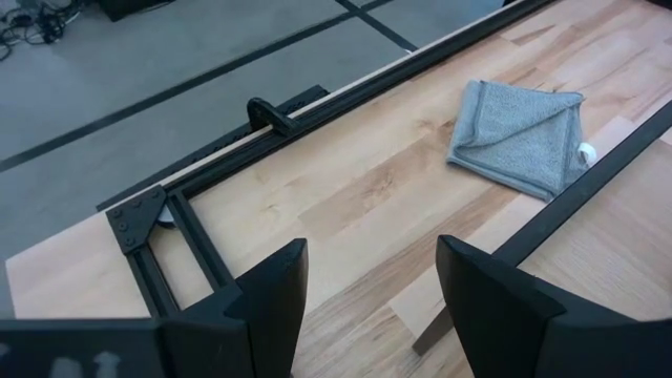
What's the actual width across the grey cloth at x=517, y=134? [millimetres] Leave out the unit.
152
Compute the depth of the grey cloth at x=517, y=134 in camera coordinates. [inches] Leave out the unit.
16.8
